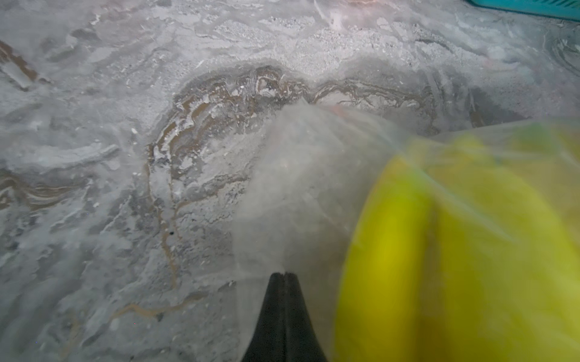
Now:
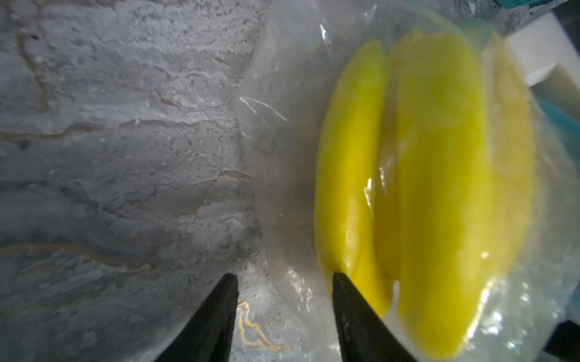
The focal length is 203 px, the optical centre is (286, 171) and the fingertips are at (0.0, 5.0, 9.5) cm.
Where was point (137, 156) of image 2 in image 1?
[230, 316]
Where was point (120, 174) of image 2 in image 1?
[218, 335]
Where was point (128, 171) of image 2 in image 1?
[223, 331]
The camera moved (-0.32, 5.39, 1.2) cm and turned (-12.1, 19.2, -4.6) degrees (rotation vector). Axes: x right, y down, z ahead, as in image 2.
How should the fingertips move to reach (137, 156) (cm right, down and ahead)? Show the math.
Match in image 1: (230, 316)
Lens distortion: small, but non-square pixels can throw off triangulation
Depth ≈ 9.6 cm
Right of the camera = (x − centre x) × depth ÷ focal length = (137 − 286) × 9.6 ÷ 203 = -7.0 cm
Down from the camera = (y − centre y) × depth ÷ focal length = (156 − 171) × 9.6 ÷ 203 = -0.7 cm
From the fingertips = (right, down, depth) − fingertips = (-7.0, -0.7, 9.6) − (0.0, 5.0, 9.5) = (-7.0, -5.7, 0.1) cm
Would the fingertips close on that exact spot? no
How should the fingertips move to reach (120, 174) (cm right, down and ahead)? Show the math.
Match in image 1: (218, 335)
Lens distortion: small, but non-square pixels can throw off triangulation
Depth ≈ 9.3 cm
Right of the camera = (x − centre x) × depth ÷ focal length = (120 − 286) × 9.3 ÷ 203 = -7.6 cm
Down from the camera = (y − centre y) × depth ÷ focal length = (174 − 171) × 9.3 ÷ 203 = 0.1 cm
From the fingertips = (right, down, depth) − fingertips = (-7.6, 0.1, 9.3) − (0.0, 5.0, 9.5) = (-7.6, -4.9, -0.2) cm
Would the fingertips close on that exact spot? no
